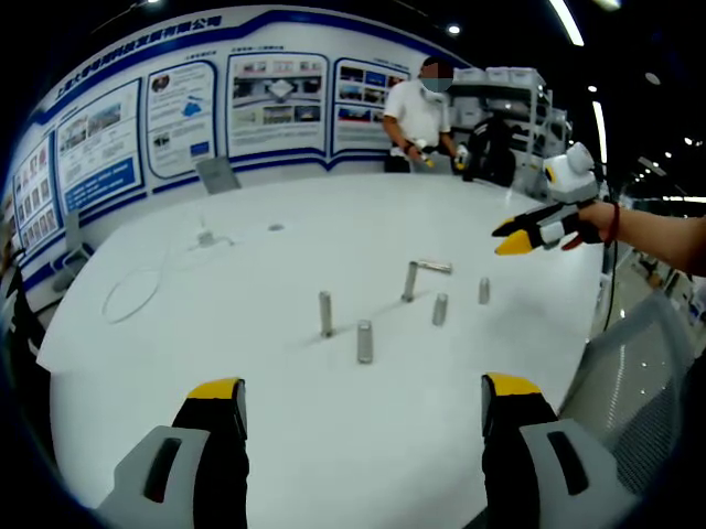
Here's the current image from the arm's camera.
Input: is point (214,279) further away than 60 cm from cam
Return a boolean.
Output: False
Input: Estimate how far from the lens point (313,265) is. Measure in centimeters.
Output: 39.3 cm
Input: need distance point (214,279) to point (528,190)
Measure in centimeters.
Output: 246.0 cm
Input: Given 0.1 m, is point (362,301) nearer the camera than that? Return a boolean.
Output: False
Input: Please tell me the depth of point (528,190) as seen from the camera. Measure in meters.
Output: 1.718 m
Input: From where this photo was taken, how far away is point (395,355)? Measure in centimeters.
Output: 24.1 cm
